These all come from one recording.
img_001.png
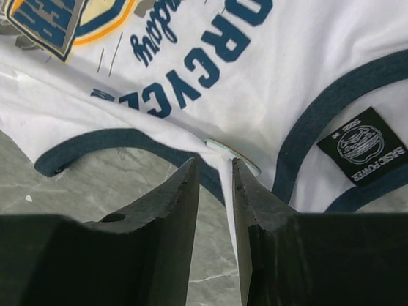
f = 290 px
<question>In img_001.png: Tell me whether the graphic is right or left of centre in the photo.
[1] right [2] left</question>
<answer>1</answer>
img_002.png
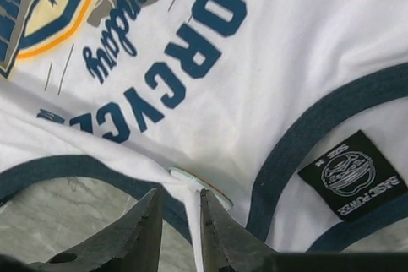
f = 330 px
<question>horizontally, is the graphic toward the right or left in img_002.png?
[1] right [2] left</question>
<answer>1</answer>
